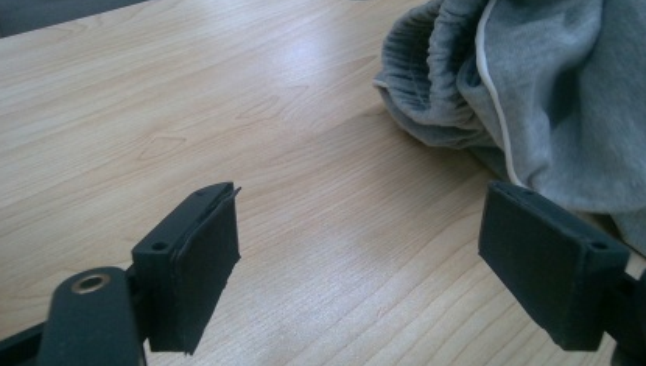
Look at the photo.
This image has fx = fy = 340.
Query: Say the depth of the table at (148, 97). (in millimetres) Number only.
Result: 247
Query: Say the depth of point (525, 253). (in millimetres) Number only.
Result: 81
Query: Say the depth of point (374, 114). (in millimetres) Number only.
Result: 248
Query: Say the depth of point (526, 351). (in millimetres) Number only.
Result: 160
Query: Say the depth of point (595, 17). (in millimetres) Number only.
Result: 164
